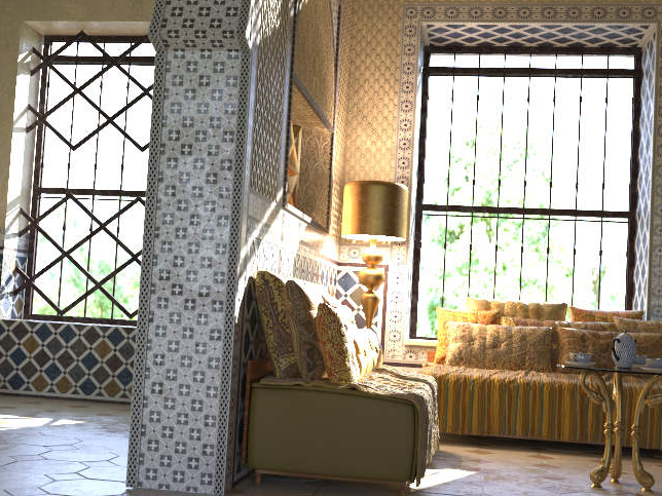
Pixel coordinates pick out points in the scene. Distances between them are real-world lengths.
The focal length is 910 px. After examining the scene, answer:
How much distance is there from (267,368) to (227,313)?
1.07 metres

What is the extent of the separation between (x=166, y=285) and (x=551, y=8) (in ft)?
22.6

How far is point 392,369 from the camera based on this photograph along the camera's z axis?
29.5 feet

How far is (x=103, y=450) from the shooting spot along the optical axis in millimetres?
7871

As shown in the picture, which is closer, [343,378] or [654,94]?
[343,378]

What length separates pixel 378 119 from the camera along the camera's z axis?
1133 centimetres

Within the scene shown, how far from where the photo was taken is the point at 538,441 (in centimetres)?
1023

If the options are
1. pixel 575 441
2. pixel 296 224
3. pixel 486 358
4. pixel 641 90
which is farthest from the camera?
pixel 641 90

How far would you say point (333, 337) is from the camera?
21.9 feet

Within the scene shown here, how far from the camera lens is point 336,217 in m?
10.9

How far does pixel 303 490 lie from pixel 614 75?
7712 millimetres

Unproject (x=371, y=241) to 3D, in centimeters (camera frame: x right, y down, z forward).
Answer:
(46, -7, 1040)

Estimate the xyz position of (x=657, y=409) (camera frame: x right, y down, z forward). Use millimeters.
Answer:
(3326, 1646, 9286)

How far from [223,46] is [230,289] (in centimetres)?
170

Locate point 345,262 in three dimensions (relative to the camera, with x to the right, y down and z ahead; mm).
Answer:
(183, 179, 11239)

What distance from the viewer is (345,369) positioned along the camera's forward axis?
6655 millimetres

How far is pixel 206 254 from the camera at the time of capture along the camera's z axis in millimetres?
6338

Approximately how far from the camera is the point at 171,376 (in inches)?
248

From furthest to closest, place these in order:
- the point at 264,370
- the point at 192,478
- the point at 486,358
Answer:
the point at 486,358 → the point at 264,370 → the point at 192,478

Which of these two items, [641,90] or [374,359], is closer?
[374,359]

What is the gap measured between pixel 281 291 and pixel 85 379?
18.5 ft

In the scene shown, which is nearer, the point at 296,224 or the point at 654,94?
the point at 296,224

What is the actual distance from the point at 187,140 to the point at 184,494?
96.9 inches
